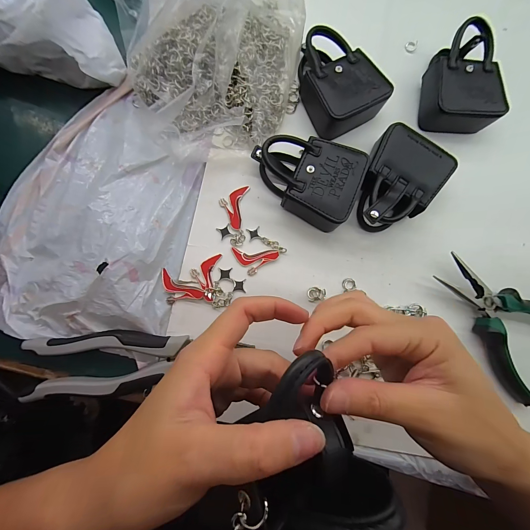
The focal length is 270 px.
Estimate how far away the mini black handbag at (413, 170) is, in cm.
26.5
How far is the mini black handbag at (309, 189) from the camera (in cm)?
26.1
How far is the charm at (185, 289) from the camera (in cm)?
25.4
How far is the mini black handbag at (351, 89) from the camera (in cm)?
27.4
